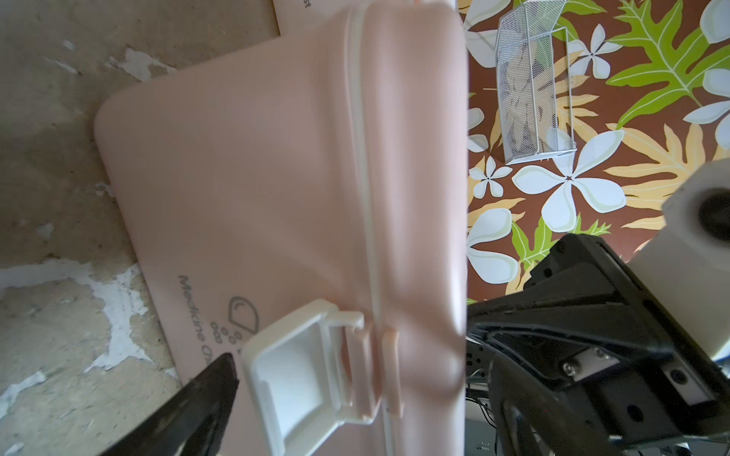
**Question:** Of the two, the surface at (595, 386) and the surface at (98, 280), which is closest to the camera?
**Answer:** surface at (98, 280)

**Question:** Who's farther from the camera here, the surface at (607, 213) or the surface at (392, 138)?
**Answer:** surface at (607, 213)

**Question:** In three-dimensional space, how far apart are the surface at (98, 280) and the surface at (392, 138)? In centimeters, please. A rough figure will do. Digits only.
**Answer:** 14

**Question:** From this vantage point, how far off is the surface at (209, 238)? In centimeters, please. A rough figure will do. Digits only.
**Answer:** 10

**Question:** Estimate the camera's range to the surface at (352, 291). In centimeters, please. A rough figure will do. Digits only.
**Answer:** 9

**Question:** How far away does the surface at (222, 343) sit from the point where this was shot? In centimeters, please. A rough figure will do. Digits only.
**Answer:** 12

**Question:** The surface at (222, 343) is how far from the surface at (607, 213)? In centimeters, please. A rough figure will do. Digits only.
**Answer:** 77

